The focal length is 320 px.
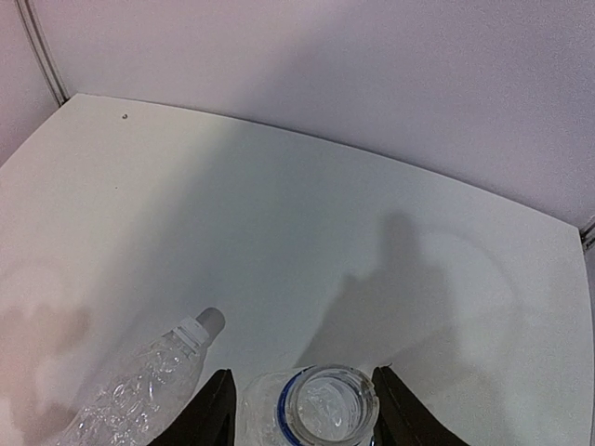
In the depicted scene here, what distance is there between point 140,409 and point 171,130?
16.83 inches

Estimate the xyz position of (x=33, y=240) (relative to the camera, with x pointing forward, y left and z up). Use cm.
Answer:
(36.2, 40.0, -2.8)

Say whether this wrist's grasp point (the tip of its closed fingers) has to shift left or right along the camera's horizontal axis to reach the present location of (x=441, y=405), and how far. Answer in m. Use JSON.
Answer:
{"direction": "right", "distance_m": 0.146}

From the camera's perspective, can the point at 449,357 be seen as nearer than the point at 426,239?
Yes

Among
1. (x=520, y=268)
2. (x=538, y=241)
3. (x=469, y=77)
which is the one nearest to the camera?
(x=469, y=77)

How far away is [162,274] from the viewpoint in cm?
34.6

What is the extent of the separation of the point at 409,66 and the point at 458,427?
42.4 centimetres

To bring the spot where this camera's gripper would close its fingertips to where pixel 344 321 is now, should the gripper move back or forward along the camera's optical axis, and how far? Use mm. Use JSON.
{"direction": "forward", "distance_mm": 230}

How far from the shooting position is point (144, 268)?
35.0 cm

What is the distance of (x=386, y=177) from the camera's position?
0.448m

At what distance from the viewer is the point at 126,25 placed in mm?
415

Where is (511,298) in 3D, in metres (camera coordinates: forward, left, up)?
(0.337, -0.274, -0.099)

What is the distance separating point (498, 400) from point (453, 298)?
0.445 feet

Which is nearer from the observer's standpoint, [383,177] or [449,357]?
[449,357]

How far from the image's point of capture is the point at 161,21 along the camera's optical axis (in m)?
0.399

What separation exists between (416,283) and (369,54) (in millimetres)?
291

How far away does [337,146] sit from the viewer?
48.2cm

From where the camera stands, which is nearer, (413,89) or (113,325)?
(113,325)

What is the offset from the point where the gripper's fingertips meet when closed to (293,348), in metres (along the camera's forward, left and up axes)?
(0.212, 0.007, -0.077)

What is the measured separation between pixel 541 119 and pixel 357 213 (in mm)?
293

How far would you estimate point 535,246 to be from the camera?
385mm

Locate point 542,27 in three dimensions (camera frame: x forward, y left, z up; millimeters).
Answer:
(238, -278, 222)

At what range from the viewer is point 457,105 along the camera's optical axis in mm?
367

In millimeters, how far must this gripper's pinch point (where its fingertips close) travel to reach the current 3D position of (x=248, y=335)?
234

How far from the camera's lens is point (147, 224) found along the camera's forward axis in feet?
1.267

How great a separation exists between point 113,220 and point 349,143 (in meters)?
0.371

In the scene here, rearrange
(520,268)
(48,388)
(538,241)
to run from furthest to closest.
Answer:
(538,241) → (520,268) → (48,388)
